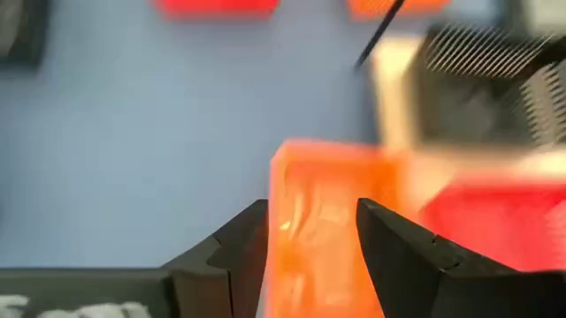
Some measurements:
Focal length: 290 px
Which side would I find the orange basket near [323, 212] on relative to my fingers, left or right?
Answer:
right
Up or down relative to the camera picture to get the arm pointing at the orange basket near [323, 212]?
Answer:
down
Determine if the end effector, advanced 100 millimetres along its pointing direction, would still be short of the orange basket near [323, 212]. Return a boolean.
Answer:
true
